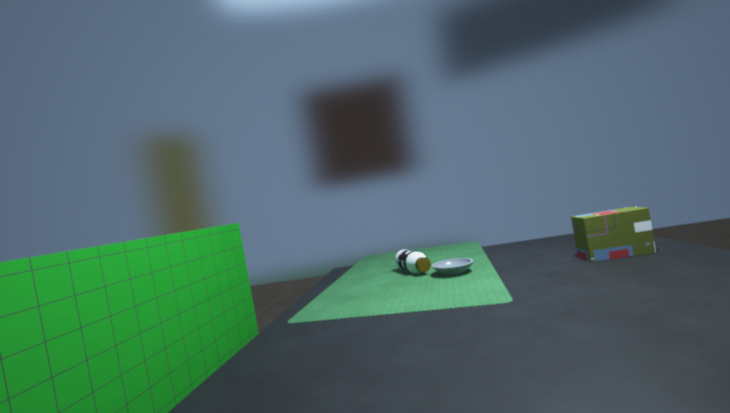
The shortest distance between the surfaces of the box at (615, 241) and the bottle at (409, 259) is 268 mm.
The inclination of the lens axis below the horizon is 1 degree.
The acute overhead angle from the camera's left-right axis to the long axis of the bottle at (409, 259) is 72 degrees.
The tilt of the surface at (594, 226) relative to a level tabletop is 90 degrees.
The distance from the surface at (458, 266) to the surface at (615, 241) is 266 mm.
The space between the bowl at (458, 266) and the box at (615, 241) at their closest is 185 mm.
